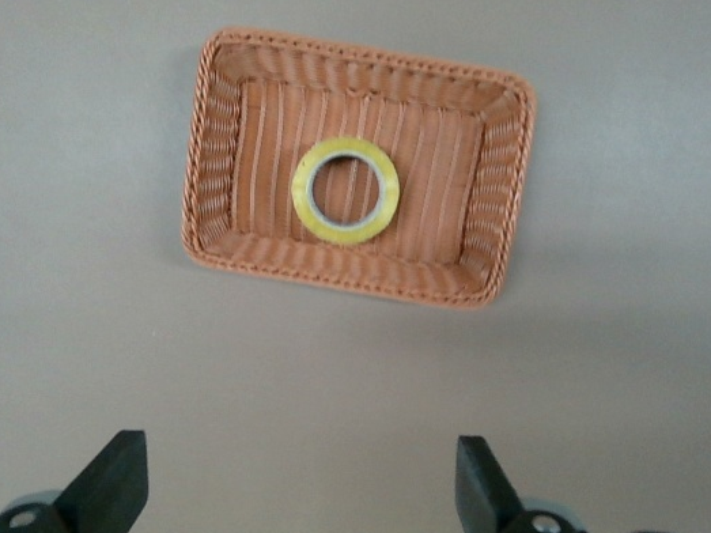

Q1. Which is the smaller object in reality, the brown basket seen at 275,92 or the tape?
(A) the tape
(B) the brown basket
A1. A

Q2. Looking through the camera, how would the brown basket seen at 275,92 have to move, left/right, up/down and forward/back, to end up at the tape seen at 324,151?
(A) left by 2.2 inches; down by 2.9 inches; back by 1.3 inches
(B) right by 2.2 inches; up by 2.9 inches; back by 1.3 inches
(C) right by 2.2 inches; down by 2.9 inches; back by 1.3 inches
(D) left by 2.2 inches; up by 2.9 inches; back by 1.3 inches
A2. C

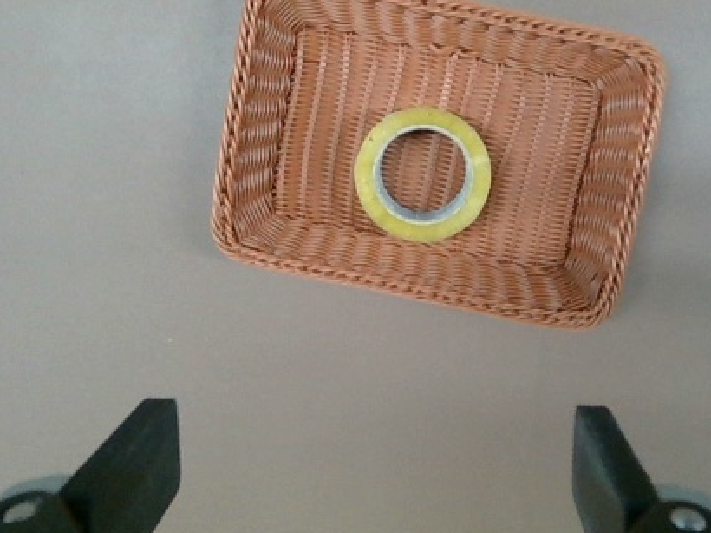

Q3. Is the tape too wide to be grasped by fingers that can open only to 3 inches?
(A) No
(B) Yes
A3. B

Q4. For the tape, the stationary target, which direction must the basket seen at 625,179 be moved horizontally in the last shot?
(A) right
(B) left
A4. B

